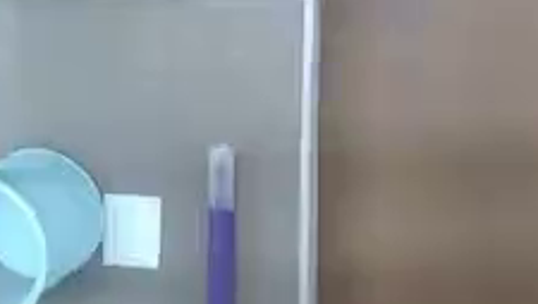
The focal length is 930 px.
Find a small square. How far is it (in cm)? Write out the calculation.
Pixel: (132, 230)
Opposite edges: (132, 195), (132, 266)
Size in pixels = 266 - 195 = 71 px
Real size ≈ 4.5 cm
Distance = focal length * real size / size in pixels = 930 * 4.5 / 71 = 58.9 cm
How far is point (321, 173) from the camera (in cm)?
56.9
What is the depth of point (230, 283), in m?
0.573
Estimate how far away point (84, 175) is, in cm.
56.9
